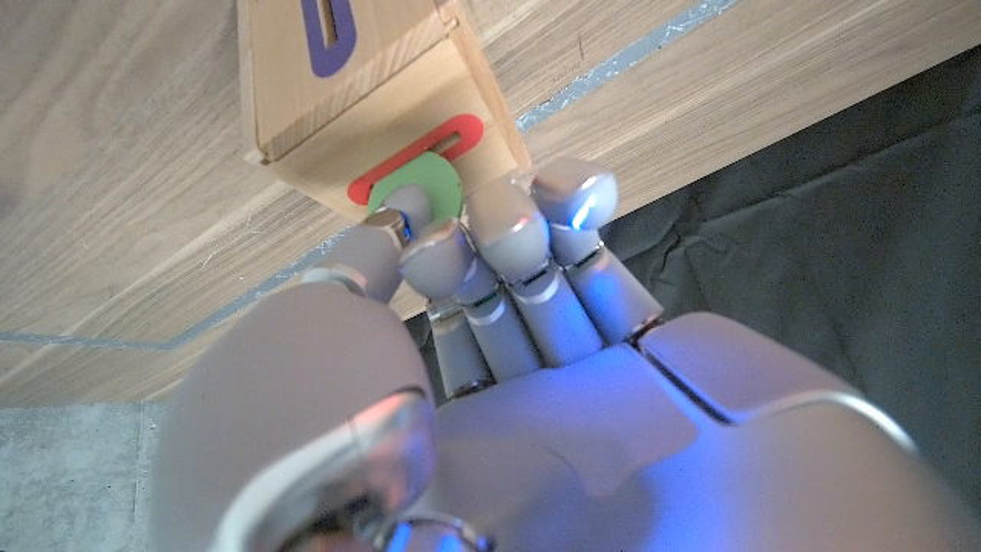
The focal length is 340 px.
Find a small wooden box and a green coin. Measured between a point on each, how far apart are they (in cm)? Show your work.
Small wooden box: pixel (370, 85), depth ≈ 11.1 cm
Green coin: pixel (426, 170), depth ≈ 13.2 cm
Difference in the image plane ≈ 2.4 cm
Depth difference = 13.2 - 11.1 = 2.1 cm
Total distance = sqrt(difference in the image plane^2 + depth difference^2) = sqrt(2.4^2 + 2.1^2) = 3.2 cm
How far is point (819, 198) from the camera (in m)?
0.415
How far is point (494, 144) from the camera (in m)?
0.149
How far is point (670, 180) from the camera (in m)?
0.431
